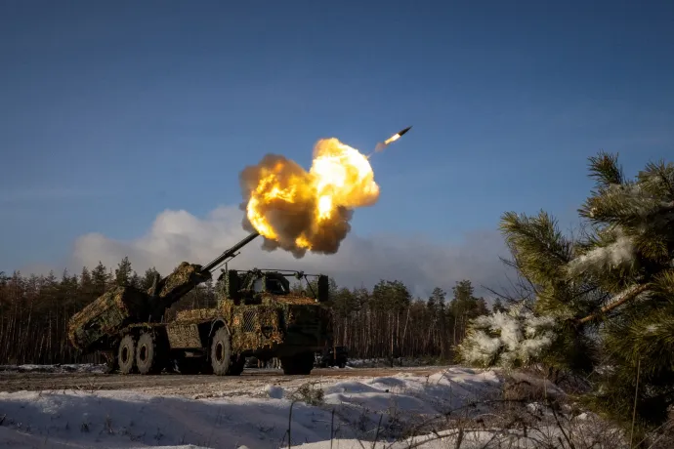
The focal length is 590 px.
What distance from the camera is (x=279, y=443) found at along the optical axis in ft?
18.9

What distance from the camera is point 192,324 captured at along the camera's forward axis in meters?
17.3

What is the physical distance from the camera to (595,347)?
11.7 feet

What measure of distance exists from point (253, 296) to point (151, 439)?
11.8m

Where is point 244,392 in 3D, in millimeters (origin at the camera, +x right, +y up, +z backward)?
(-1311, -2393, -8430)

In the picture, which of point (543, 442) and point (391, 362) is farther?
point (391, 362)

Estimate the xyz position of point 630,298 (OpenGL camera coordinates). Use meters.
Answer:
(1.61, -0.40, -3.25)

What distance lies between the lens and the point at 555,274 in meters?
3.60

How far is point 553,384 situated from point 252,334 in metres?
8.91

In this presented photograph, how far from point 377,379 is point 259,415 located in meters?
4.31

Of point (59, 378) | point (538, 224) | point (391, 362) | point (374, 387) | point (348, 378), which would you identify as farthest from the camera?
point (391, 362)

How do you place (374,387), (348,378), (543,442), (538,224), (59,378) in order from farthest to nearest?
(59,378) > (348,378) > (374,387) > (538,224) > (543,442)

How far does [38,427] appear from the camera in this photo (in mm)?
5195

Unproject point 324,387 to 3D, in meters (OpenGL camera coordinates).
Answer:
(-0.19, -2.53, -9.24)

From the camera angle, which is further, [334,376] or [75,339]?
[75,339]

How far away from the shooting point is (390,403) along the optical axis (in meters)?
8.34

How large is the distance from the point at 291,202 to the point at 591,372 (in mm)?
14994

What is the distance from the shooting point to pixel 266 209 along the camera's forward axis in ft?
59.6

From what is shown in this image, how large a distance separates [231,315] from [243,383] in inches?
194

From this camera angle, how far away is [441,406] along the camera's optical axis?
896cm

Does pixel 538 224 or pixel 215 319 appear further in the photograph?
pixel 215 319

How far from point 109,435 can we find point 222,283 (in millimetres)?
12069

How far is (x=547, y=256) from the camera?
3633mm
